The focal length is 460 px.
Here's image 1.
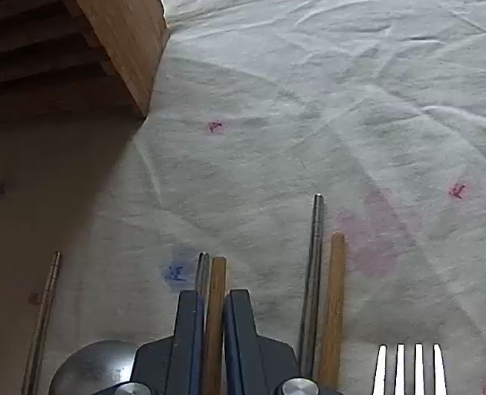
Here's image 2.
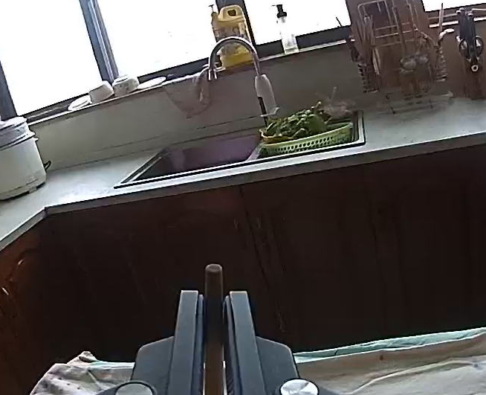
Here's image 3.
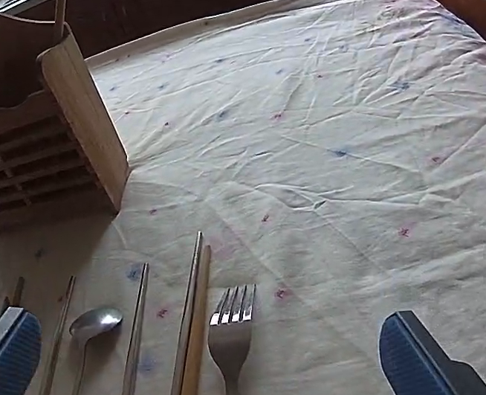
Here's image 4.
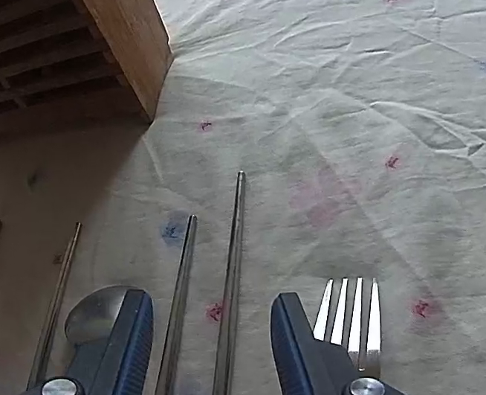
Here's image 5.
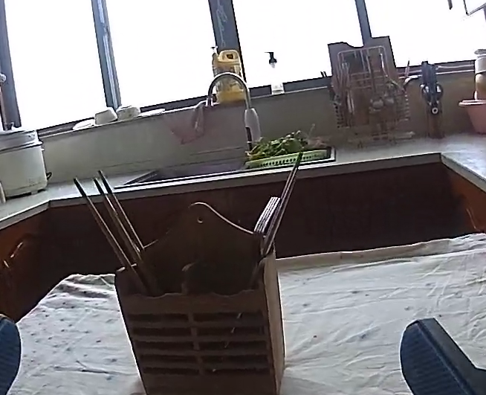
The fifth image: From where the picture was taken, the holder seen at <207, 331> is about 41.6 centimeters away.
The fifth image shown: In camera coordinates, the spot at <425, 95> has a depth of 167.3 centimeters.
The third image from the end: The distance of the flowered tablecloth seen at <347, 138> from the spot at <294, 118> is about 5.8 centimeters.
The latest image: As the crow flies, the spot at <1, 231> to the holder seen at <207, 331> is 125.9 centimeters.
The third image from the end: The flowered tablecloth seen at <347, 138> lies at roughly 34.8 centimeters from the camera.
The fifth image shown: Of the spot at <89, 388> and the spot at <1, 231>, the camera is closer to the spot at <89, 388>.
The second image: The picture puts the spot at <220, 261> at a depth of 141.6 centimeters.
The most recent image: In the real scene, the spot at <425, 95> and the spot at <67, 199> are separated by 144.4 centimeters, point to point.
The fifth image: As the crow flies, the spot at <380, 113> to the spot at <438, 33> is 63.7 centimeters.
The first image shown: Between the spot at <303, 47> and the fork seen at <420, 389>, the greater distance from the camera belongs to the spot at <303, 47>.
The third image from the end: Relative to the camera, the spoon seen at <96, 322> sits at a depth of 26.8 centimeters.
